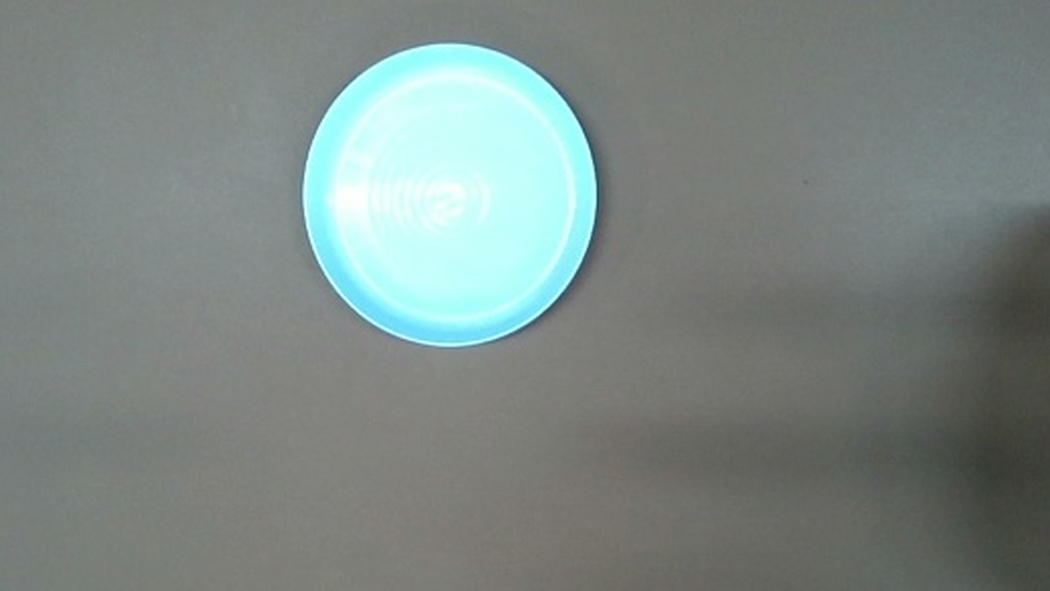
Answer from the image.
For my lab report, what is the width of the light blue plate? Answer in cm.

18.4 centimetres

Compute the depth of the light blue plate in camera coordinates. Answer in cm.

49.9 centimetres

